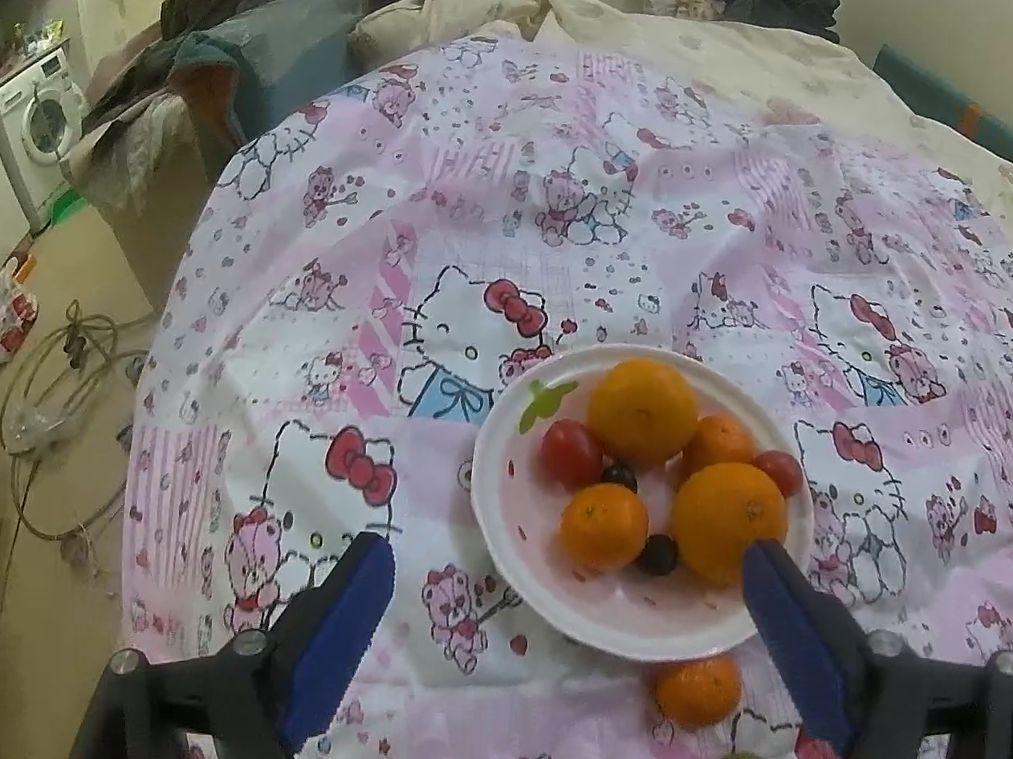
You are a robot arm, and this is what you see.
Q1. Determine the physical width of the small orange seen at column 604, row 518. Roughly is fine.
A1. 4 cm

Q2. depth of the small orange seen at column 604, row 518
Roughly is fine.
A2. 24 cm

